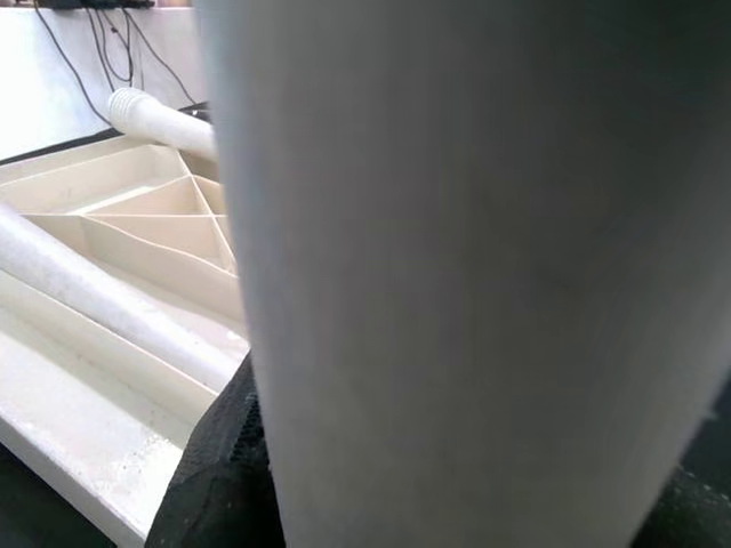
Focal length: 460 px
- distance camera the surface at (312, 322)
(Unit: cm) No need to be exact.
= 7
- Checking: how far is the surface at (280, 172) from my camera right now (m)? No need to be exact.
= 0.06
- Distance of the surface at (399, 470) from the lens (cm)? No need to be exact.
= 7
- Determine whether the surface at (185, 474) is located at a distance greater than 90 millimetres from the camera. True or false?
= False.
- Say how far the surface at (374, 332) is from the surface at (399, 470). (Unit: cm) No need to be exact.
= 2
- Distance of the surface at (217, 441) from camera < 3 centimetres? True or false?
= False.
